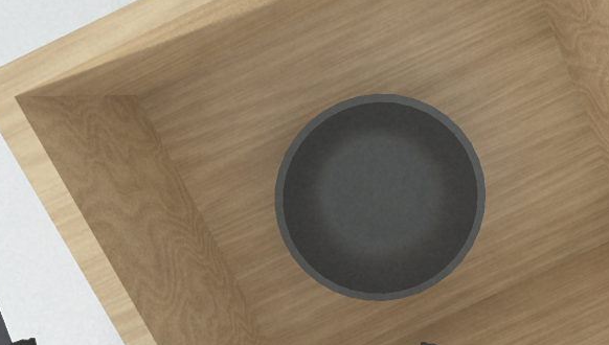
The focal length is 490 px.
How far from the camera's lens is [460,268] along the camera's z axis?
207 mm

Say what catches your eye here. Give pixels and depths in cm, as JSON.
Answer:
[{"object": "bin", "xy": [555, 110], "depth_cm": 19.4}, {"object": "bowl", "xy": [380, 197], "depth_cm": 19.9}]

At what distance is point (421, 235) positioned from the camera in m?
0.20

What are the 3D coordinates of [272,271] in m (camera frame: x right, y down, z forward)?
(-0.013, 0.042, 0.211)

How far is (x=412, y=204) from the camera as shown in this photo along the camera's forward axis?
199 millimetres

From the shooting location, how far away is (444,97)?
0.642ft

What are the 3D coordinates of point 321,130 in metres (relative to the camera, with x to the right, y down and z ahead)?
(0.007, -0.016, 0.183)

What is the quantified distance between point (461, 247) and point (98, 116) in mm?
135

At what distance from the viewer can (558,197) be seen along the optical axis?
20.0 cm

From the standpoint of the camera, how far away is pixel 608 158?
0.628ft

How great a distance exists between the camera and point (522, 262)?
0.20m

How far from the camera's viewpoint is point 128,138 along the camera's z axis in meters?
0.17
